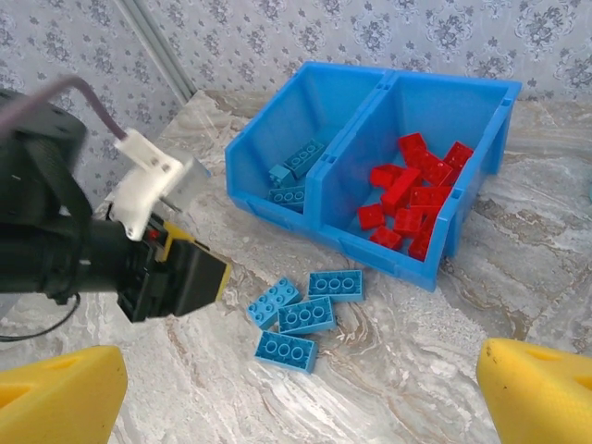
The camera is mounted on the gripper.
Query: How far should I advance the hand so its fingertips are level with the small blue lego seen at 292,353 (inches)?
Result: 8.8
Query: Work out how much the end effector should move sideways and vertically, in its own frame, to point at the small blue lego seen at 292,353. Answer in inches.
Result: left: 0.2 and down: 8.8
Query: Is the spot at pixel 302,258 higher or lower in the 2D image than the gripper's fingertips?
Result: higher
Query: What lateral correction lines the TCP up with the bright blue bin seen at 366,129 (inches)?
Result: right: 3.4
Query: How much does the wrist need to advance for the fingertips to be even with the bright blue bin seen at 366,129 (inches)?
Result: 15.1
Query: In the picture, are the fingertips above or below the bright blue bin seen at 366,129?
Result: below
